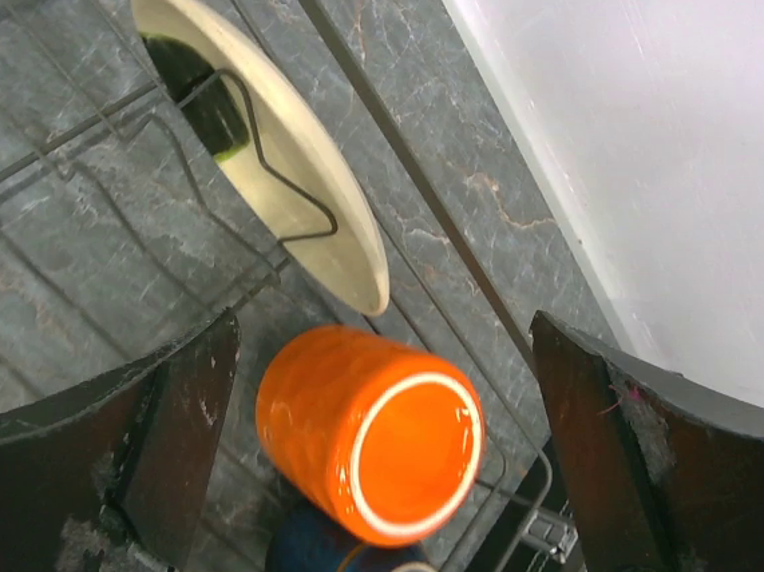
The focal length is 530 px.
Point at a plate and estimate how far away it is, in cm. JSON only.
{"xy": [189, 43], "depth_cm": 19.9}
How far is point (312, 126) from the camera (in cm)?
15.2
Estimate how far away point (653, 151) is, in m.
0.389
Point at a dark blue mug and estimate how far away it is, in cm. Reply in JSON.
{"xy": [311, 544], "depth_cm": 25.0}
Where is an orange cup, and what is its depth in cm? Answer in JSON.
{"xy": [371, 421], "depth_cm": 21.1}
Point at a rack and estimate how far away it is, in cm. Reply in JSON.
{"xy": [145, 111], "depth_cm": 26.2}
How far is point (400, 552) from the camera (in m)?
0.233
